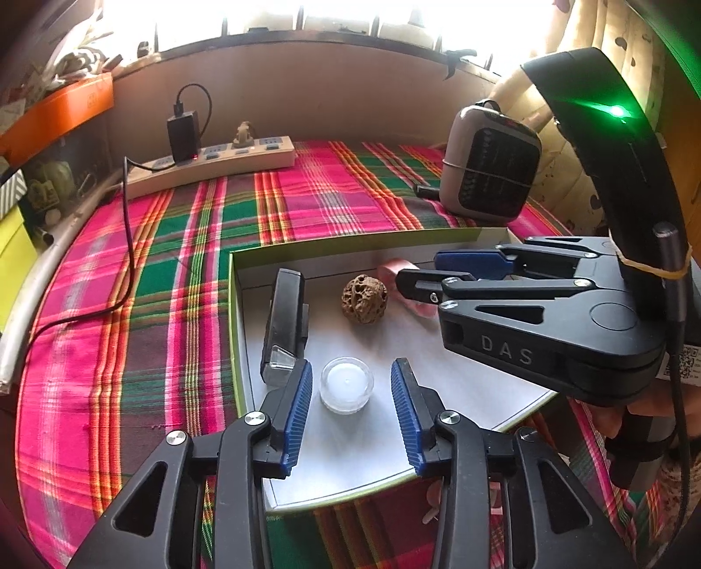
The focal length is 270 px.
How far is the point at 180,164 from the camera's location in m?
0.276

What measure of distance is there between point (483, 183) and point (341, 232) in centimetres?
16.5

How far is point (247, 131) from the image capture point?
0.309 meters

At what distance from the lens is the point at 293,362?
12.5 cm

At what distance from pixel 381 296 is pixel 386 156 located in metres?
0.339

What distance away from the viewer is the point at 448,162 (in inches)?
9.88

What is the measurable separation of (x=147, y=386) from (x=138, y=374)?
0.042ft

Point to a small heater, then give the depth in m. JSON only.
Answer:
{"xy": [487, 171], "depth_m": 0.238}

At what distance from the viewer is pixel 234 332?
12.6 centimetres

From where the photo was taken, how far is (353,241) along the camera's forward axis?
0.595 feet

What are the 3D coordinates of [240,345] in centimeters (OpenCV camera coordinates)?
(-5.9, 2.6, 13.6)

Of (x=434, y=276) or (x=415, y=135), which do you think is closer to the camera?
(x=434, y=276)

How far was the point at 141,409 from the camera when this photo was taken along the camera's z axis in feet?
0.379

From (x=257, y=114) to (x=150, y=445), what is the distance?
0.510 metres

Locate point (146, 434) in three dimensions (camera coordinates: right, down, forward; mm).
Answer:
(-117, 79, 107)

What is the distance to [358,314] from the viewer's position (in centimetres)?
15.8

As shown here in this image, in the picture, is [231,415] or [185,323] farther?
[185,323]

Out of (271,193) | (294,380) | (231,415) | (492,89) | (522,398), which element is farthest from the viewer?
(492,89)

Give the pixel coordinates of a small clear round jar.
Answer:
(347, 385)

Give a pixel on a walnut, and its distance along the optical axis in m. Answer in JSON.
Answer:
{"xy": [364, 298], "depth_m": 0.156}
